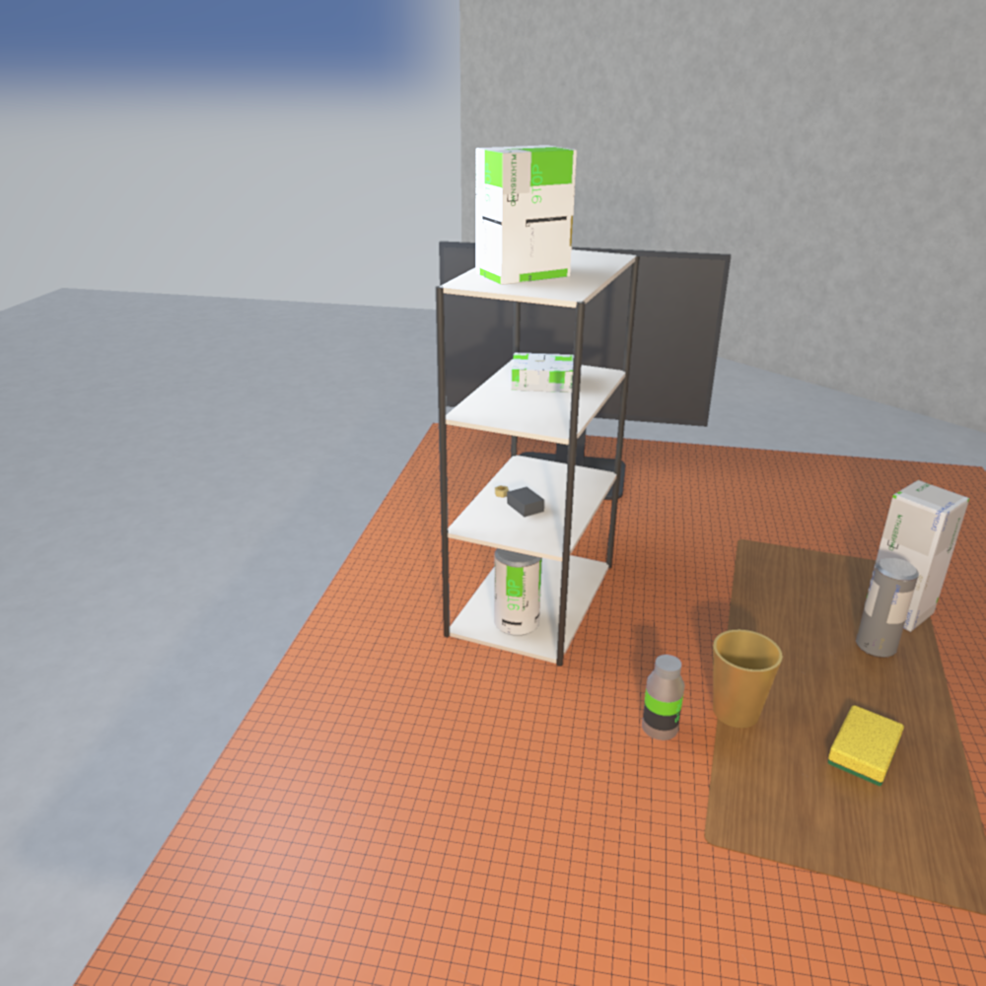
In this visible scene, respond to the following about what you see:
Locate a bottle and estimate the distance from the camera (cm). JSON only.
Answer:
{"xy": [664, 699], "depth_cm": 97.7}

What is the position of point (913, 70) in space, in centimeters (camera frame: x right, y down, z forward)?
(184.4, -185.3, 364.0)

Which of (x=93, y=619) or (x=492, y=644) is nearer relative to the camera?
(x=492, y=644)

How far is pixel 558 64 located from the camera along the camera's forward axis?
16.566ft

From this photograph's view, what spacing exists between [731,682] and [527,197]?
2.010 feet

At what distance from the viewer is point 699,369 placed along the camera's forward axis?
4.884 ft

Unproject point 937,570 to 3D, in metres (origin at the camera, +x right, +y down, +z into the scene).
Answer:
(0.628, 0.110, 1.174)

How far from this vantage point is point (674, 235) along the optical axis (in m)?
4.805

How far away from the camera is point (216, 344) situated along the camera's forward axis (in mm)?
4960

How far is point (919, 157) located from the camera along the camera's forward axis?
3728 mm

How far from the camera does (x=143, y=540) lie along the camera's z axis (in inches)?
115.92

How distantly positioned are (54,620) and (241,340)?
111.74 inches

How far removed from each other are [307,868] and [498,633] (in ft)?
1.411

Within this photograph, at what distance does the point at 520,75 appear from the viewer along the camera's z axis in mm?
5299

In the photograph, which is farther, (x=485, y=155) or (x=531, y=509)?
(x=531, y=509)

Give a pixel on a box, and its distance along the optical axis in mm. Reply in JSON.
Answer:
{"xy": [923, 540], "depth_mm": 1144}

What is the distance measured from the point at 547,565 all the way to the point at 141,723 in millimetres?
1362

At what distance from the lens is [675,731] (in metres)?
1.008
